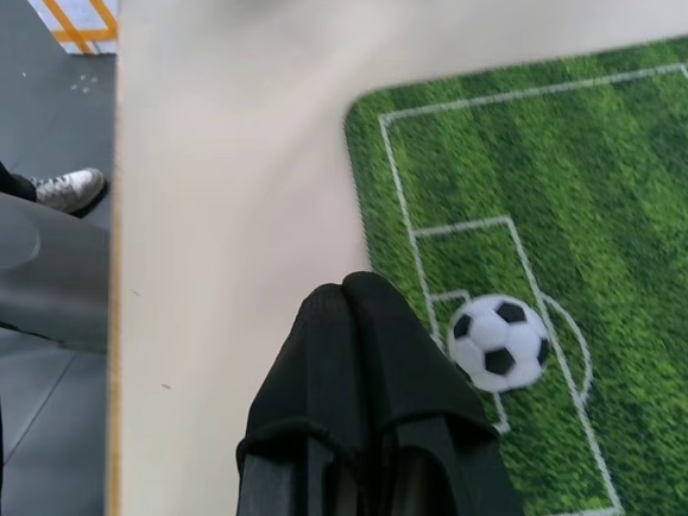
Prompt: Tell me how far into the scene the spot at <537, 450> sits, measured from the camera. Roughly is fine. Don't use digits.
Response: one hundred thirteen millimetres

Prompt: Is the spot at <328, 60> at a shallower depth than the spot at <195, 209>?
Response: no

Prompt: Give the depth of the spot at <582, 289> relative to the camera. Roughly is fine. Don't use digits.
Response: one hundred twenty-nine millimetres

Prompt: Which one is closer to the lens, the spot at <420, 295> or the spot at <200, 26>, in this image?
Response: the spot at <420, 295>

